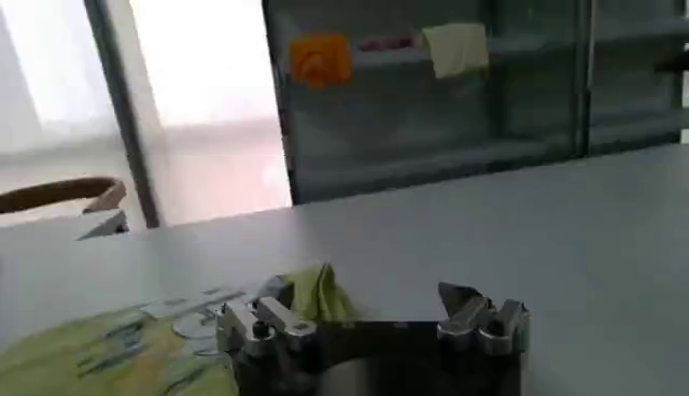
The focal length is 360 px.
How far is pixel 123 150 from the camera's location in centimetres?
162.4

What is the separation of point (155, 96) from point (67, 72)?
36.7 centimetres

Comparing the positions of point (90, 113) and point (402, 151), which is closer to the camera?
point (402, 151)

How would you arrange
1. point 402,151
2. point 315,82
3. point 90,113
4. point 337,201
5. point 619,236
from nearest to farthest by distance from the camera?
point 619,236 < point 337,201 < point 315,82 < point 402,151 < point 90,113

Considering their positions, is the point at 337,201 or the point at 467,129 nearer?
the point at 337,201

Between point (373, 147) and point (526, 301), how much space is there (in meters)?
1.304

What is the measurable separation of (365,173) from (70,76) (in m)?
1.384

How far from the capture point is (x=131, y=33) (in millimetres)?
1508

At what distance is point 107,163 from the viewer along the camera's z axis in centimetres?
162.8

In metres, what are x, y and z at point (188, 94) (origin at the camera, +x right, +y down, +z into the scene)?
(-0.707, -0.488, 1.595)

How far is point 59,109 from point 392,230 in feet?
5.815

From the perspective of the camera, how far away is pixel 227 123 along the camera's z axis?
64.71 inches

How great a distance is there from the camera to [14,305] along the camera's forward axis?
37.7cm

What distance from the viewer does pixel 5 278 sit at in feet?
1.492

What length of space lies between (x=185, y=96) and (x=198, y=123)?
128 millimetres

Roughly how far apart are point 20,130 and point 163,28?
0.775 metres

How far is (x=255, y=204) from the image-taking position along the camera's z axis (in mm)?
1753

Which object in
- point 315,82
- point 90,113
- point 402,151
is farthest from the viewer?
point 90,113

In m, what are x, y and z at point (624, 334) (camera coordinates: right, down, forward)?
(0.183, 0.086, 0.231)

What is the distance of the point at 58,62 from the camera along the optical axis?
4.950 ft

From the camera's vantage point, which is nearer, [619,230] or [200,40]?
[619,230]

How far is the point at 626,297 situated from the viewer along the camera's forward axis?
0.879 feet

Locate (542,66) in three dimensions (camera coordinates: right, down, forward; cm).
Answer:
(79.9, -55.4, 143.4)
